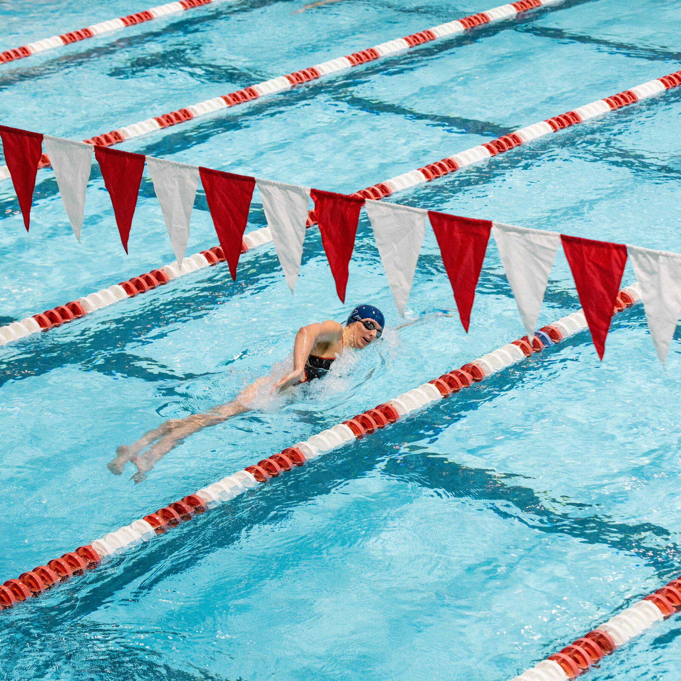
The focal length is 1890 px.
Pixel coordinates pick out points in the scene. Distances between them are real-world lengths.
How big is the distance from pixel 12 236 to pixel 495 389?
4.72 meters

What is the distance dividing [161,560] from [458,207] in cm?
598

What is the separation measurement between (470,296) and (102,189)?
298 inches

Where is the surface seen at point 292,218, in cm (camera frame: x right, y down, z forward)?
(-20, -51, 786)

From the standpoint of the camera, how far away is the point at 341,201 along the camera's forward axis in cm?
764

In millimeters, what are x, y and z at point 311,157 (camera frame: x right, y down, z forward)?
(-234, -1460, 15070)

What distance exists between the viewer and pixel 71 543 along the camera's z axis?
8.13m

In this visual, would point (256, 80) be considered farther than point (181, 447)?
Yes

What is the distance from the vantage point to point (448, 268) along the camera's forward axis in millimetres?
7320

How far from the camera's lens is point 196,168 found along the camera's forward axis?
8.13 m

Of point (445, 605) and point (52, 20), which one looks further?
point (52, 20)

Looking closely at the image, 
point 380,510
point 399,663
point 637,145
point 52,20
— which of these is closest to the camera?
point 399,663

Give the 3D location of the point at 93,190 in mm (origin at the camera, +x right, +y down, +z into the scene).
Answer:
(-1887, -1147, 14461)

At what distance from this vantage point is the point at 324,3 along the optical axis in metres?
21.9

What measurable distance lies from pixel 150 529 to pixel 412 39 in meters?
12.1

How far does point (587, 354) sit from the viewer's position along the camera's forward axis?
1021 centimetres

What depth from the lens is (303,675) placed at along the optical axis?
22.4 feet

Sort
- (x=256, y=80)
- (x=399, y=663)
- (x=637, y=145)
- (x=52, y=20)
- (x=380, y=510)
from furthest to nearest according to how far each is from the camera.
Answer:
1. (x=52, y=20)
2. (x=256, y=80)
3. (x=637, y=145)
4. (x=380, y=510)
5. (x=399, y=663)

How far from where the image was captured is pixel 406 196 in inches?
537

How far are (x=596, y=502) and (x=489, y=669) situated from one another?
5.34ft

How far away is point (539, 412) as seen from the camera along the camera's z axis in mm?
9437

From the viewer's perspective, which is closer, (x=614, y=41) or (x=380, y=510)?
(x=380, y=510)

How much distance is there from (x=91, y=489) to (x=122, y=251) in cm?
436
